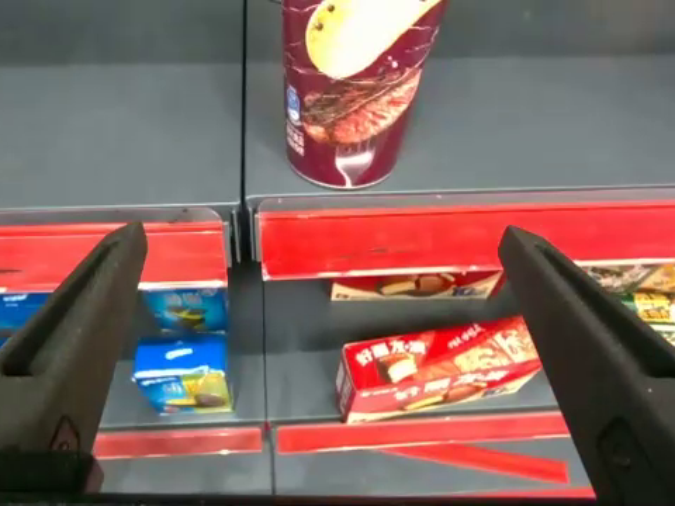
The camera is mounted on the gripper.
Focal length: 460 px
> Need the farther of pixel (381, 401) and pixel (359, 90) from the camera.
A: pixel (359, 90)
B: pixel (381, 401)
B
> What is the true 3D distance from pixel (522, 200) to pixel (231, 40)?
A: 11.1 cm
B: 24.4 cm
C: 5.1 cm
B
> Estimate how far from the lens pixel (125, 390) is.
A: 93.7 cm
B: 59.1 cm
B
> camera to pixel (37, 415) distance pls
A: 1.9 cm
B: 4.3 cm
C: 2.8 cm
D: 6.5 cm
D
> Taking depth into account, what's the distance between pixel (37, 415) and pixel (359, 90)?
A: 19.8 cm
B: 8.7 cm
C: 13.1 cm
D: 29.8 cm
A
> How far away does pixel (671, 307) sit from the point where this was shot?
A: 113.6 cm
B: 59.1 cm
B
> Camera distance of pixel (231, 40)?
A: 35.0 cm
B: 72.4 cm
A
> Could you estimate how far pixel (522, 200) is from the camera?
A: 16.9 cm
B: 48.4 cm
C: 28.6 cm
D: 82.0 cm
C
